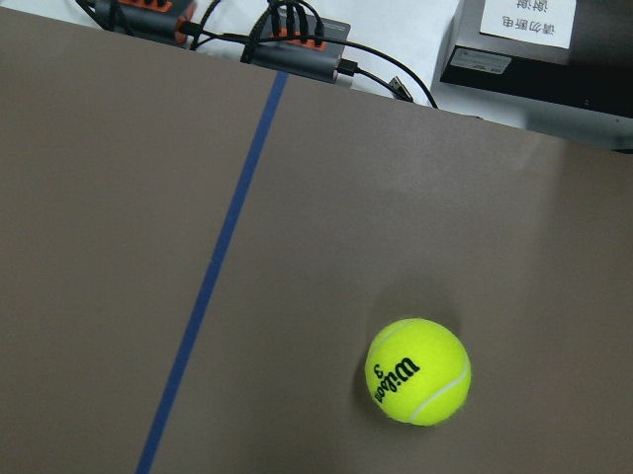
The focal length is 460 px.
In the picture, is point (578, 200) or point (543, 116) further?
point (543, 116)

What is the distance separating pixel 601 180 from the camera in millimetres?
351

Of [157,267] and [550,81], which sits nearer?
[157,267]

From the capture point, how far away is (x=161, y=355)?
0.350 metres

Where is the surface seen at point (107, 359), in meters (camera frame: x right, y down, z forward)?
(-0.162, 0.096, 0.352)

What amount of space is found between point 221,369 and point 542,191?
282mm

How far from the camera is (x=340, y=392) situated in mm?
338

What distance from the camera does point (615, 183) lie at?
1.147 feet

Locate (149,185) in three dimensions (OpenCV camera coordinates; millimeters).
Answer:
(-136, -41, 371)

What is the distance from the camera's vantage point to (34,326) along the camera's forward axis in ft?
1.180

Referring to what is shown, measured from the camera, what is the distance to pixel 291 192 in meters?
0.364

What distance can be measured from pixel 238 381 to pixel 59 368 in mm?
141

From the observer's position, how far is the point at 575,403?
326 mm

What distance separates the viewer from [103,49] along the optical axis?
0.393m

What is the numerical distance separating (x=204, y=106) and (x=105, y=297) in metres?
0.174

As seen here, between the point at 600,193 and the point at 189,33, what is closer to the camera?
the point at 600,193

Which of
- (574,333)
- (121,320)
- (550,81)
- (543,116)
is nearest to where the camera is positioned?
(574,333)

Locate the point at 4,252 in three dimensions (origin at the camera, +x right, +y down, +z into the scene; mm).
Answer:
(-254, 14, 370)

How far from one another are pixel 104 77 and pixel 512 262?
367 mm

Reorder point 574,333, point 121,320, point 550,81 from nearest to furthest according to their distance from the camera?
point 574,333
point 121,320
point 550,81

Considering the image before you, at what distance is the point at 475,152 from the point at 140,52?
292mm

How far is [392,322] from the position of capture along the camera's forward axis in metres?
0.344

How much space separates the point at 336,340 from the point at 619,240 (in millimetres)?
226
